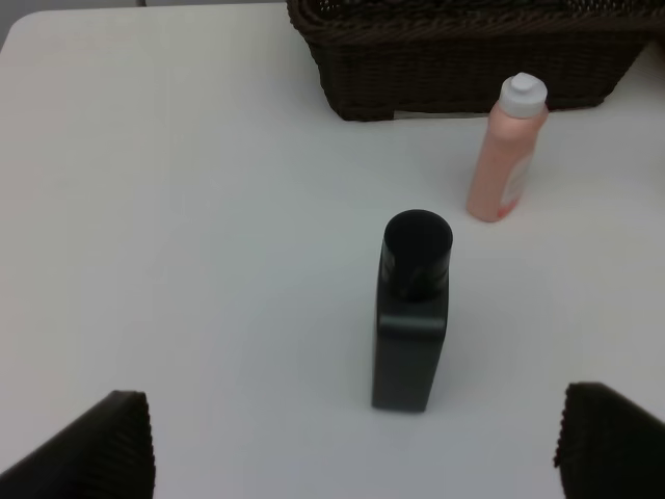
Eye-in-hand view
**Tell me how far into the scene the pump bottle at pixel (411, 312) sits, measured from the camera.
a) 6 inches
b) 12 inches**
b)

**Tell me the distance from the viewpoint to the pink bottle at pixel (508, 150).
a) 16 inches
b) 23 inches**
a)

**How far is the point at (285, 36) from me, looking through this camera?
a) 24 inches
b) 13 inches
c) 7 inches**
a)

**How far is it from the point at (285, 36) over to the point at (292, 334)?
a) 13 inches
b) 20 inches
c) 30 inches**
a)

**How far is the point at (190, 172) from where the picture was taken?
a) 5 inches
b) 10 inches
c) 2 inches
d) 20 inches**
d)

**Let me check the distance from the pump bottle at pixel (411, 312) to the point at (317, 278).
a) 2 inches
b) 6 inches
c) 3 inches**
b)

